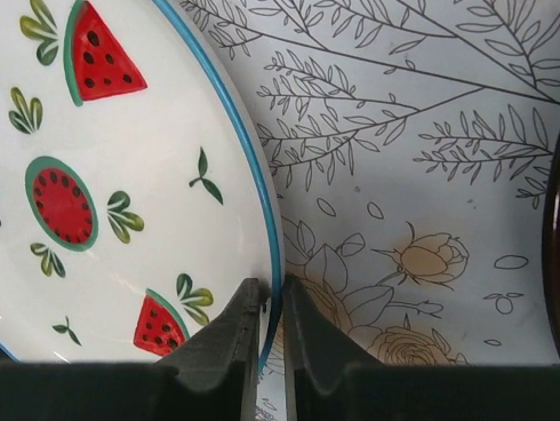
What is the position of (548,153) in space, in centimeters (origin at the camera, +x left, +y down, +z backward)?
(-6.5, -1.4, -11.0)

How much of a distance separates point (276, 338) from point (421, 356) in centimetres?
5.4

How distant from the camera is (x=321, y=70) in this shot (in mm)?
127

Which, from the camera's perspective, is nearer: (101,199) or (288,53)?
(288,53)

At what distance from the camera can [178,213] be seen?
0.16 meters

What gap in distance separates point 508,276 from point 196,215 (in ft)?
0.32

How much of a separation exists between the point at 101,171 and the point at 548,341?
0.517 ft

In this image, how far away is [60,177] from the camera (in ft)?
0.59

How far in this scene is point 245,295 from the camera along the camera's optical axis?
121 millimetres

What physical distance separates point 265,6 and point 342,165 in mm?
50

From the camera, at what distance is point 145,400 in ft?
0.10

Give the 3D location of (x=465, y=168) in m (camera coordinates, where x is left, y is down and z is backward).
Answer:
(-0.049, -0.011, -0.119)

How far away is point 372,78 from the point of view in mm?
122

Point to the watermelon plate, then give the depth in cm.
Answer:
[82, 157], 16.9 cm

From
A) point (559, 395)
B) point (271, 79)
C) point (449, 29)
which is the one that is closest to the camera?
point (559, 395)

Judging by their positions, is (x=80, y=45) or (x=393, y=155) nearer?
(x=393, y=155)

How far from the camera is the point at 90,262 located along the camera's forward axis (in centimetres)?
19.0

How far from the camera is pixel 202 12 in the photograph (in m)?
0.14
